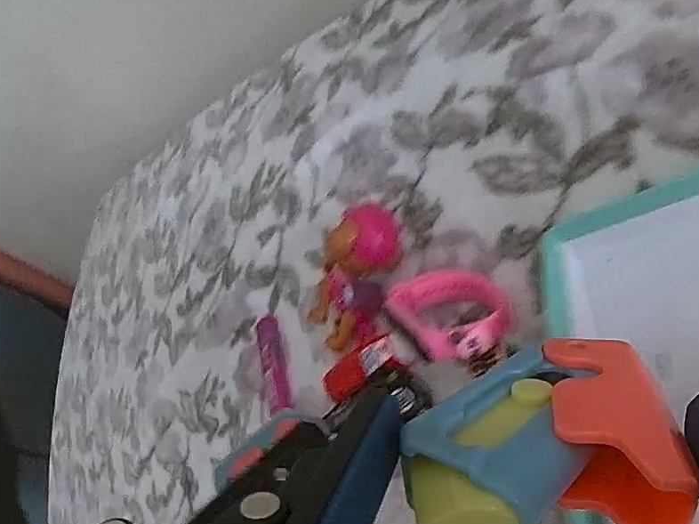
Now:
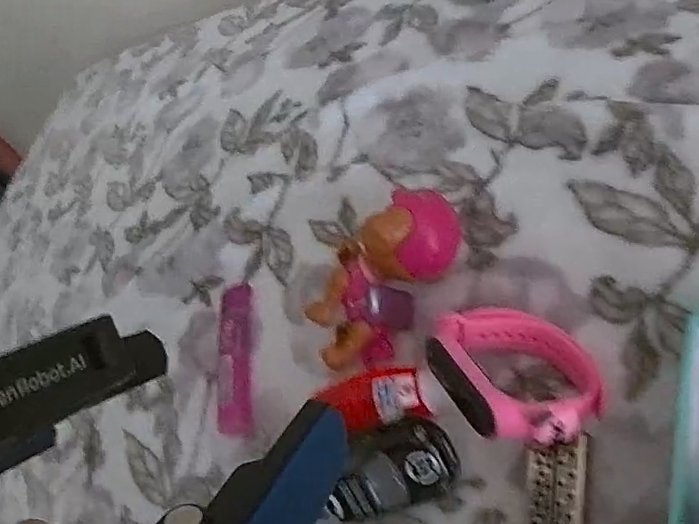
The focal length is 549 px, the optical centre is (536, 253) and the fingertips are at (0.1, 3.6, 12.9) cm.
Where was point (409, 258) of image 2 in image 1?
[363, 257]
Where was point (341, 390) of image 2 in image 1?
[342, 364]
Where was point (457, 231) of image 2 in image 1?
[398, 226]
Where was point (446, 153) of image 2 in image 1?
[387, 170]
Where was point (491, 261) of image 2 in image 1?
[429, 240]
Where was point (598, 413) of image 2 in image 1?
[511, 327]
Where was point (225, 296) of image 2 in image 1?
[258, 329]
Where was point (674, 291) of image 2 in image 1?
[556, 221]
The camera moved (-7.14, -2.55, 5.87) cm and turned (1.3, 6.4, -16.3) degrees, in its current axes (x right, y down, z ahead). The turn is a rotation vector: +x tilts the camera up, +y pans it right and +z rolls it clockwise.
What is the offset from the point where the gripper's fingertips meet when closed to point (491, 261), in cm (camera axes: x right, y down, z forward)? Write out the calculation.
Same point in image 1: (429, 240)
Lens distortion: small
With the camera's turn undone = (429, 240) rotated by (-1.3, -6.4, 16.3) degrees = (371, 213)
Parallax in x = 371 − 491 = -120 px
Pixels from centre = 371 − 536 = -165 px
Depth = (focal length × move right − pixels from centre × move ahead) / parallax = (549 × (-7.14) − (-165) × 5.87) / (-120) = (-3919.86 − (-968.55)) / (-120) = -2951.31 / (-120) = 24.6 cm
Right of the camera = (x − centre x) × depth / focal length = (491 − 536) × 24.6 / 549 = -2.0 cm
Down from the camera = (y − centre y) × depth / focal length = (261 − 253) × 24.6 / 549 = 0.4 cm
Offset = (right, down, depth) − fingertips = (-2.0, 0.4, 24.6) − (0.1, 3.6, 12.9) = (-2.1, -3.2, 11.7) cm
Would closing now pinch that exact spot? no
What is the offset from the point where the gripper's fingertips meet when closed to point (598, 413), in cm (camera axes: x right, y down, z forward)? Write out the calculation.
Same point in image 1: (511, 327)
Lens distortion: small
With the camera's turn undone = (511, 327) rotated by (-1.3, -6.4, 16.3) degrees = (428, 322)
Parallax in x = 428 − 598 = -170 px
Pixels from centre = 428 − 536 = -108 px
Depth = (focal length × move right − pixels from centre × move ahead) / parallax = (549 × (-7.14) − (-108) × 5.87) / (-170) = (-3919.86 − (-633.96)) / (-170) = -3285.9 / (-170) = 19.3 cm
Right of the camera = (x − centre x) × depth / focal length = (598 − 536) × 19.3 / 549 = 2.2 cm
Down from the camera = (y − centre y) × depth / focal length = (413 − 253) × 19.3 / 549 = 5.6 cm
Offset = (right, down, depth) − fingertips = (2.2, 5.6, 19.3) − (0.1, 3.6, 12.9) = (2.1, 2.0, 6.4) cm
Would closing now pinch that exact spot? no
